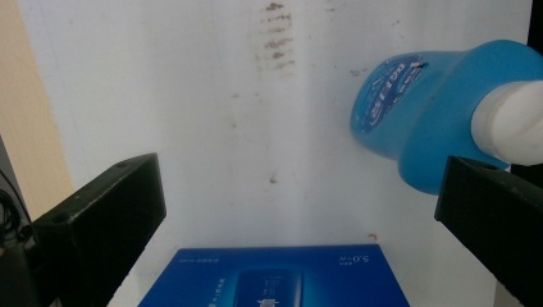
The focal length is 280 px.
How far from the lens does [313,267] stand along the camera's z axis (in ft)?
0.966

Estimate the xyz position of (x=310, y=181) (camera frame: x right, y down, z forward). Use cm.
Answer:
(4.4, 3.1, 31.4)

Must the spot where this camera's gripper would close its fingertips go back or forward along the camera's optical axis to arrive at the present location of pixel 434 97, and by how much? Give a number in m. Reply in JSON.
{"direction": "forward", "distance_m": 0.022}

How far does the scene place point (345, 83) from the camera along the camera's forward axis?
28.5cm

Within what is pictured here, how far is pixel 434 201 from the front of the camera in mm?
310

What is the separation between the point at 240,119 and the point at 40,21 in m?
0.232

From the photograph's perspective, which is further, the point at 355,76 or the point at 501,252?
the point at 355,76

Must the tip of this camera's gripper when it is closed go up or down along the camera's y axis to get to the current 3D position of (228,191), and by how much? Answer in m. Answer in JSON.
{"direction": "down", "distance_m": 0.036}

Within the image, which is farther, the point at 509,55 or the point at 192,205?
the point at 192,205

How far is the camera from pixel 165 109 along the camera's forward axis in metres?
0.305

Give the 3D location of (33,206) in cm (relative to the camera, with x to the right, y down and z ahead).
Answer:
(-31.0, 6.9, 35.9)

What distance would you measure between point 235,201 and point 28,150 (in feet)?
0.856

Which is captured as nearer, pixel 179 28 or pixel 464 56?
pixel 464 56

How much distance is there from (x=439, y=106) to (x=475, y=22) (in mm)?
200

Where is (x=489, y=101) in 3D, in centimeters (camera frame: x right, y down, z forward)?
(8.9, -2.1, 11.2)

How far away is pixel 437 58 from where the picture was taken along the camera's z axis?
0.540 feet

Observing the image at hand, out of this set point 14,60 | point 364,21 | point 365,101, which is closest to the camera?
point 365,101

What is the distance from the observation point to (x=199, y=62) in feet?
0.949

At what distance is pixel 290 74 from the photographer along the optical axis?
28.6 centimetres

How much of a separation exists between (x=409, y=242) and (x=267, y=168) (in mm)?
189

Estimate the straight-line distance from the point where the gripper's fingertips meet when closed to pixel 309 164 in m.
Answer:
0.198

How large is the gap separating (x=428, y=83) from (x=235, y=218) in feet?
0.823

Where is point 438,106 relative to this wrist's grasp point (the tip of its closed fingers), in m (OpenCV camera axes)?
(0.070, -0.030, 0.019)

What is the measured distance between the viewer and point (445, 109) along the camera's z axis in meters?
0.130

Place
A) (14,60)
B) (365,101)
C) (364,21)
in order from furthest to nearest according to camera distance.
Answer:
(14,60), (364,21), (365,101)

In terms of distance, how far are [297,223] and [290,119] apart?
0.123m

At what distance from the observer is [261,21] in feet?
0.902
